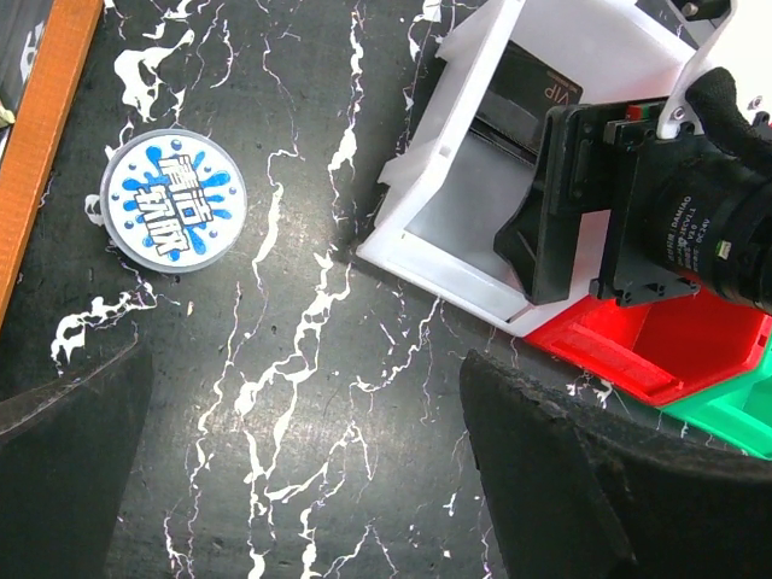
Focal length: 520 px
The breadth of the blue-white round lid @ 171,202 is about 2.4 inches.
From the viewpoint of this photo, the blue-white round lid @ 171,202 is 9.1 inches away.
